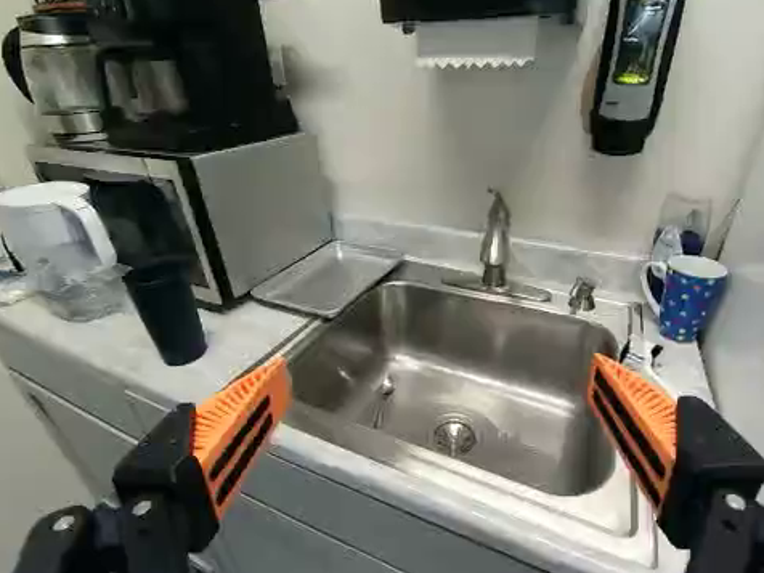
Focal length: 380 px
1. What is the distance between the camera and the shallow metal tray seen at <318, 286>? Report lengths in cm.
86.6 cm
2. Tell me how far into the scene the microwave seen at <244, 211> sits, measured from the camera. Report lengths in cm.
77.6 cm
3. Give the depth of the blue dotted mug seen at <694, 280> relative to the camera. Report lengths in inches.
24.9 in
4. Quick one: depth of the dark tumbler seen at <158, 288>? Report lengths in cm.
57.9 cm
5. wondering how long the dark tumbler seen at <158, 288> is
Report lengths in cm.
17.2 cm
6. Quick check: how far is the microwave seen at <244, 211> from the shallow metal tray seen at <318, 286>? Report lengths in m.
0.217 m
